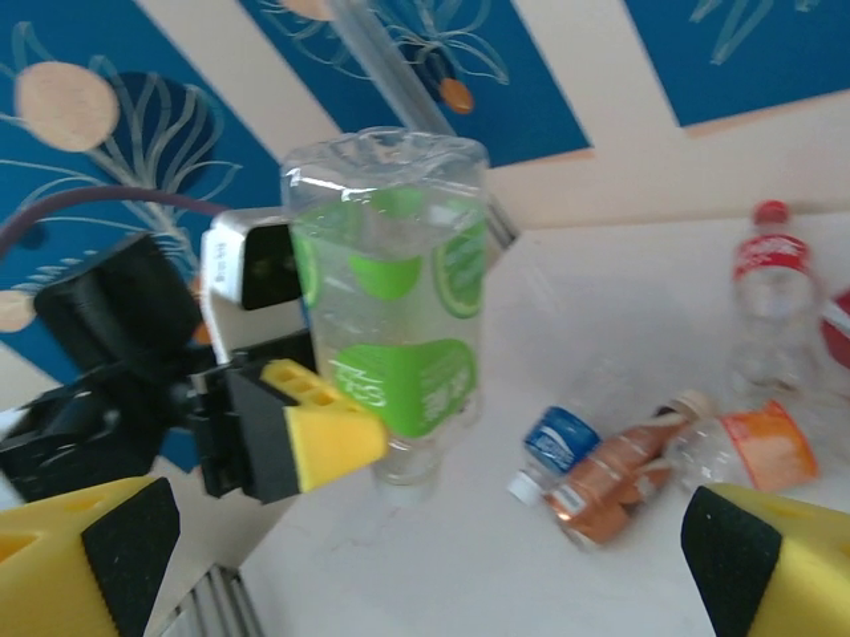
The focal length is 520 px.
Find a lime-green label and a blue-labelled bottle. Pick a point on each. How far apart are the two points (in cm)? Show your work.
Lime-green label: pixel (415, 386), depth ~ 18.7 cm
Blue-labelled bottle: pixel (555, 446), depth ~ 46.6 cm
Difference across the image ~ 15.2 cm
Depth difference = 46.6 - 18.7 = 27.9 cm
Distance = sqrt(difference across the image**2 + depth difference**2) = sqrt(15.2**2 + 27.9**2) = 31.8 cm
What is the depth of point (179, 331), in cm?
28.3
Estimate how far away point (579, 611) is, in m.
0.403
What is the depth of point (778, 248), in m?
0.459
